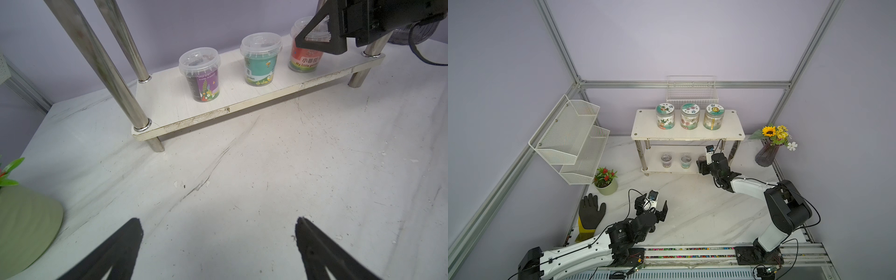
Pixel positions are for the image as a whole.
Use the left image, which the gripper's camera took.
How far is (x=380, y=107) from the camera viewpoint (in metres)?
0.31

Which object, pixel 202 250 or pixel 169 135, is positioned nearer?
pixel 202 250

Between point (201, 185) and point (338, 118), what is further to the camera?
point (338, 118)

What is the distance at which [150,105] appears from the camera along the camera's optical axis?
12.01 inches

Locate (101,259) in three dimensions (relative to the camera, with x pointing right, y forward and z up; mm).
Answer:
(-48, 64, -47)

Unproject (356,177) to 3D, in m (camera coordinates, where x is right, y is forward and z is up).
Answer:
(0.202, 0.233, -0.056)

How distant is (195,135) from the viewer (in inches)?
12.97

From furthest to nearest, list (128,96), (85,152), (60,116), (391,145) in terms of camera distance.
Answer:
(60,116) > (85,152) > (391,145) > (128,96)

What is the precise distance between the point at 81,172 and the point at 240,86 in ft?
1.15

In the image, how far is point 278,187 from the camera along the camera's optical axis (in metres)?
0.24

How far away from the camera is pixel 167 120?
27.1cm

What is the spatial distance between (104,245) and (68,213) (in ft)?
0.93

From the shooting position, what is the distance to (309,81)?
28.9cm

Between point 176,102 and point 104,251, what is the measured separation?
0.26 meters

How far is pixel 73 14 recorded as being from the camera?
154 mm

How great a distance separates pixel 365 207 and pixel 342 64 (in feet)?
0.81

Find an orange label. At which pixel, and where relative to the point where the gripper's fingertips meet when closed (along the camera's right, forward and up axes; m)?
(306, 56), offset (0.154, 0.187, 0.187)

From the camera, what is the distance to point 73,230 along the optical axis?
0.792 ft
